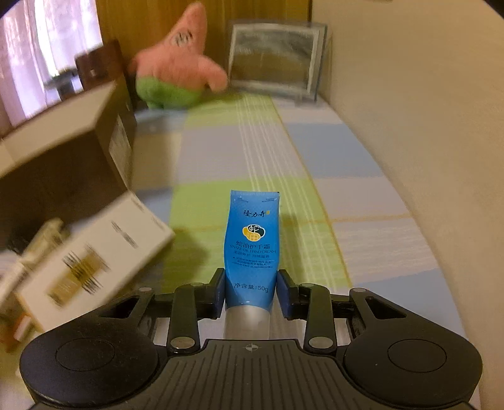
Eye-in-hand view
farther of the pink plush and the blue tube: The pink plush
